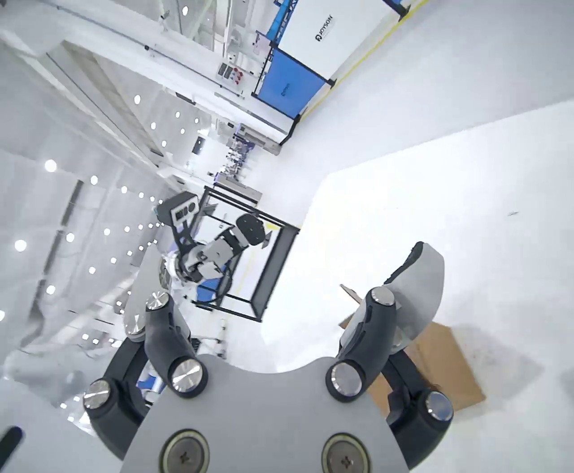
Input: Estimate the camera's range to the carton seen at x=439, y=362.
[1] 20cm
[2] 12cm
Output: 1
Input: Estimate the camera's range to the surface at x=231, y=29.
[1] 528cm
[2] 256cm
[3] 368cm
Output: 3
Input: Estimate the camera's range to the surface at x=223, y=137.
[1] 480cm
[2] 308cm
[3] 197cm
Output: 1
Input: Estimate the camera's range to the surface at x=442, y=48.
[1] 482cm
[2] 132cm
[3] 252cm
[4] 69cm
Output: 2
Input: Estimate the camera's range to the surface at x=123, y=373.
[1] 3cm
[2] 1cm
[3] 2cm
[4] 7cm
Output: 4
Input: Estimate the camera's range to the surface at x=299, y=69.
[1] 164cm
[2] 314cm
[3] 86cm
Output: 2
